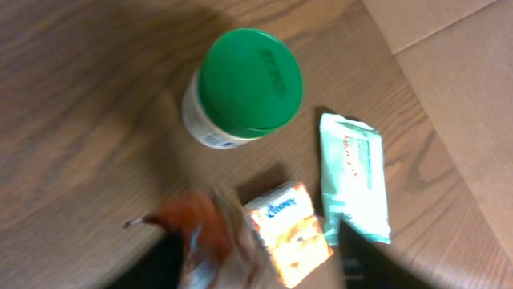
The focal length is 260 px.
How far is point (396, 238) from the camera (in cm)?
30.3
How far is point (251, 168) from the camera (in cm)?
24.4
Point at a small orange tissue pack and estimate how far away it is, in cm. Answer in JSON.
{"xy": [289, 233], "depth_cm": 21.6}
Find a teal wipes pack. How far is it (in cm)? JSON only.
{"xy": [352, 177], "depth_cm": 27.4}
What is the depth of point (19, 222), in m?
0.172
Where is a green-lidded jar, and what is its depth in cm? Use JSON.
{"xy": [249, 84], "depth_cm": 16.3}
